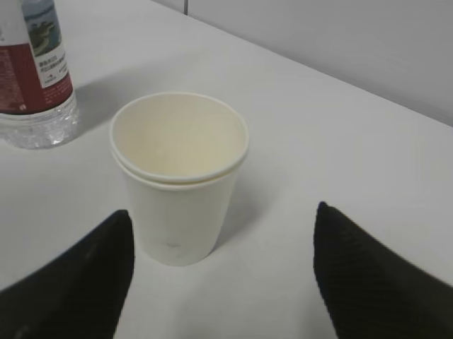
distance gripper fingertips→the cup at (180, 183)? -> 4.6 cm.
